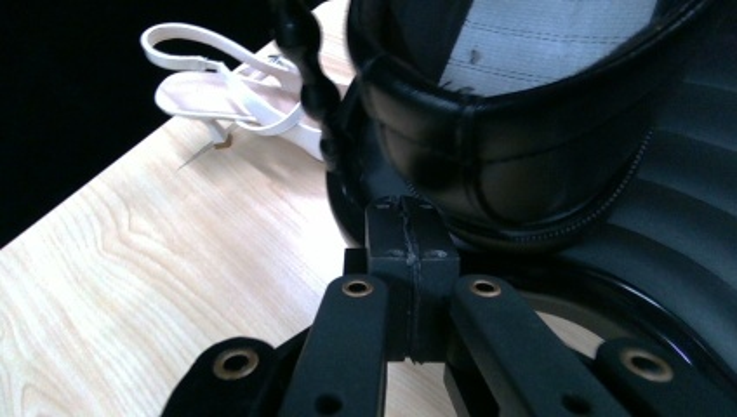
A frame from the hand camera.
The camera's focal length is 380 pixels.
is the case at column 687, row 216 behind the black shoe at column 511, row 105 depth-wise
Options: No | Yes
Yes
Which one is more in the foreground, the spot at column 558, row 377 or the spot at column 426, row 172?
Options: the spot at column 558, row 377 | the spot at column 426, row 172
the spot at column 558, row 377
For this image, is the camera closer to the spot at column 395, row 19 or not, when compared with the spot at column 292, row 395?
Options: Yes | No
No
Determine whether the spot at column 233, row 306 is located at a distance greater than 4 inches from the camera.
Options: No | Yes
Yes
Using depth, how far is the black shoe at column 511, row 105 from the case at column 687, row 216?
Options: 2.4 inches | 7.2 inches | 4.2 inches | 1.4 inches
4.2 inches
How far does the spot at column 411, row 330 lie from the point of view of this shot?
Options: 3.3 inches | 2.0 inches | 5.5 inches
3.3 inches
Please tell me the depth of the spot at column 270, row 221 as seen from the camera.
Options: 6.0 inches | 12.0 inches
12.0 inches
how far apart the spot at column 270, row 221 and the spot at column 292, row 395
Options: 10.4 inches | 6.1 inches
10.4 inches
